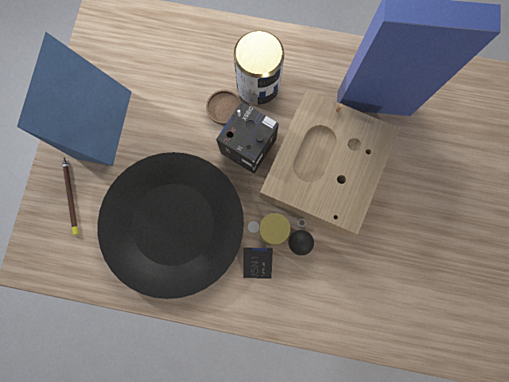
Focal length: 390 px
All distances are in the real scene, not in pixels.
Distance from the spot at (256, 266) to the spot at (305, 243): 8 cm
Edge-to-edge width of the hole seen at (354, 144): 2 cm
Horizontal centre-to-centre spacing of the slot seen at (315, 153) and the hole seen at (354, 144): 6 cm
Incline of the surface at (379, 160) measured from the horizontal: 0 deg
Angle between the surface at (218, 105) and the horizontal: 0 deg
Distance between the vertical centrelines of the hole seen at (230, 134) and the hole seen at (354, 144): 19 cm
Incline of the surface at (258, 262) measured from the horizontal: 40 deg
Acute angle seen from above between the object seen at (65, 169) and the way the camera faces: 11 deg
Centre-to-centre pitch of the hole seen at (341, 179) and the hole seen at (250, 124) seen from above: 16 cm
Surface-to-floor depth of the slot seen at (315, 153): 1 cm
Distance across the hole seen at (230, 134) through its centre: 1 cm
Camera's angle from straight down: 10 deg
